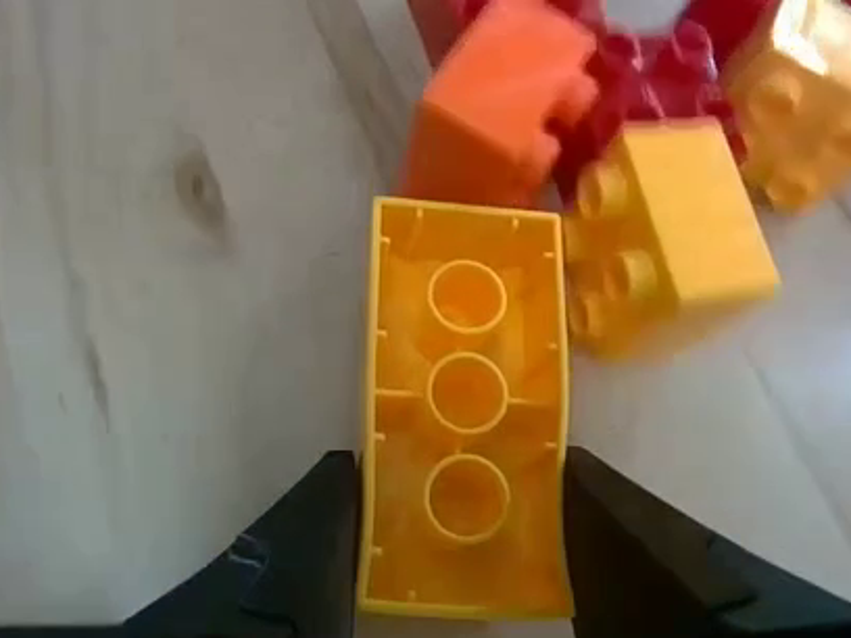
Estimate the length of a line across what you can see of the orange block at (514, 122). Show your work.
Physical size ≈ 2.3 cm
Edge pixels: (436, 76), (558, 149)
Size in pixels = sqrt((558 - 436)^2 + (149 - 76)^2) = 142 px
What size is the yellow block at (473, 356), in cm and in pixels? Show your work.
Physical size ≈ 6.2 cm
Edge pixels: (463, 615), (479, 207)
Size in pixels = sqrt((479 - 463)^2 + (615 - 207)^2) = 408 px
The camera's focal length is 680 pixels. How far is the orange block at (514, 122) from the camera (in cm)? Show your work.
Distance from the camera = focal length * physical size / size in pixels = 680 * 2.3 / 142 = 11.0 cm
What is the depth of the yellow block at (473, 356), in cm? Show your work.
Distance from the camera = focal length * physical size / size in pixels = 680 * 6.2 / 408 = 10.3 cm
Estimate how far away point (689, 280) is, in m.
0.10
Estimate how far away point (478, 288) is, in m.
0.11
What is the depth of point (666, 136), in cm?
11.3
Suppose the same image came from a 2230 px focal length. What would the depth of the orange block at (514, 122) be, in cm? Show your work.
Distance from the camera = focal length * physical size / size in pixels = 2230 * 2.3 / 142 = 36.1 cm
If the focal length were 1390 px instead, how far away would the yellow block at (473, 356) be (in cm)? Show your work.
Distance from the camera = focal length * physical size / size in pixels = 1390 * 6.2 / 408 = 21.1 cm
